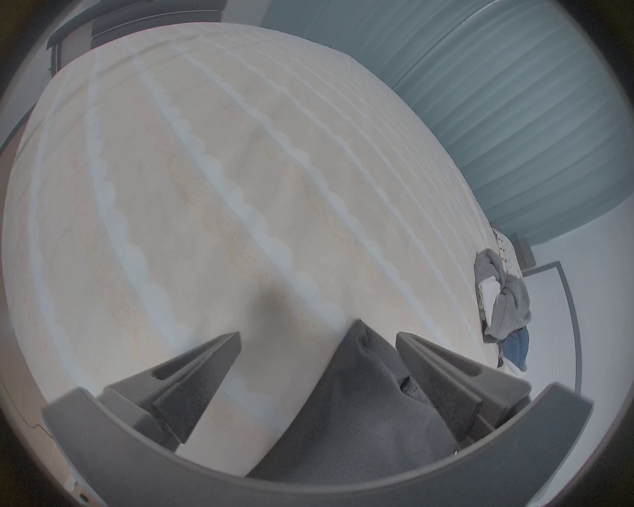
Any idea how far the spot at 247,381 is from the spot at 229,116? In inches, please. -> Roughly 8.5 inches.
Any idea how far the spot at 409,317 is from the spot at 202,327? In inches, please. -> Roughly 7.0 inches.
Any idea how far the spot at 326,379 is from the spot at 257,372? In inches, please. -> Roughly 1.8 inches.
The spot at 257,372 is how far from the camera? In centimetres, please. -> It's 8.4 centimetres away.
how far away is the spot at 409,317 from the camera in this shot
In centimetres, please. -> I'd say 15.7 centimetres.
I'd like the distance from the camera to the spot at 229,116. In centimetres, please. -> Maybe 12.6 centimetres.
